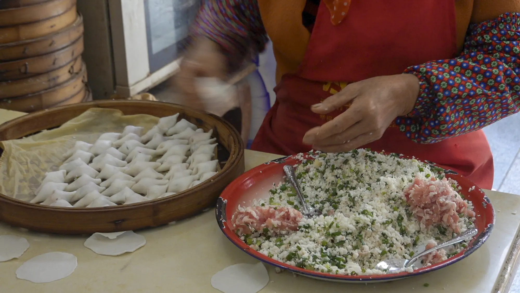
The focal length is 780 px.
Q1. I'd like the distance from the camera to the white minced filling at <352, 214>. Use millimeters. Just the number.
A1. 1083

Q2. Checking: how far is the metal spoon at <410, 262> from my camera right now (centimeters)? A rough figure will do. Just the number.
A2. 102

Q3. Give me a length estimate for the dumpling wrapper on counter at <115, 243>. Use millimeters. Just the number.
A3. 89

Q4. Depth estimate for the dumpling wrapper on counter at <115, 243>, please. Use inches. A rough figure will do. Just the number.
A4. 44

